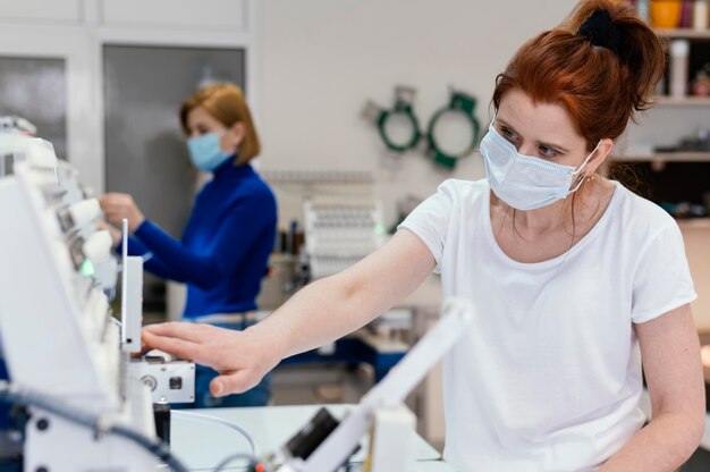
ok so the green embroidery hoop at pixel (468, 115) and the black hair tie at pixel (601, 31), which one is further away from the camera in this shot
the green embroidery hoop

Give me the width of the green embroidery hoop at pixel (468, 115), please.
0.17 m

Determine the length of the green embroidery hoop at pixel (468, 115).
0.25 m

